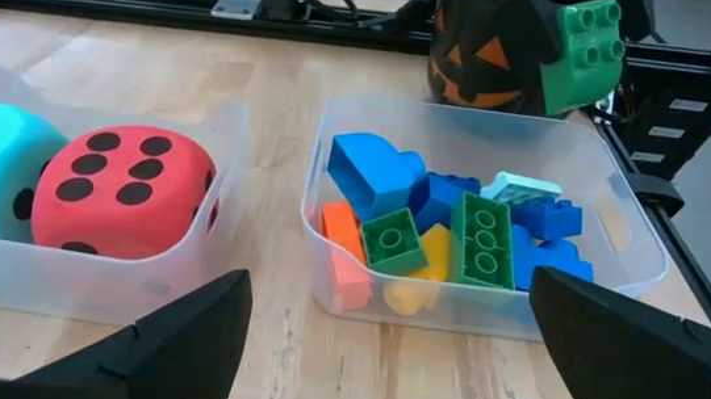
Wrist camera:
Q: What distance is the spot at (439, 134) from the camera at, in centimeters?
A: 33.2
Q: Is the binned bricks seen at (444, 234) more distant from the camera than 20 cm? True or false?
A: True
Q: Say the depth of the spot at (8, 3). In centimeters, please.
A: 50.9
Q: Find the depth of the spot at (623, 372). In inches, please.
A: 3.0
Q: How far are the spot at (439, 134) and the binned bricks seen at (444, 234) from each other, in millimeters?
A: 94
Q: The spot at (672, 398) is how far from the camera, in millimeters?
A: 65
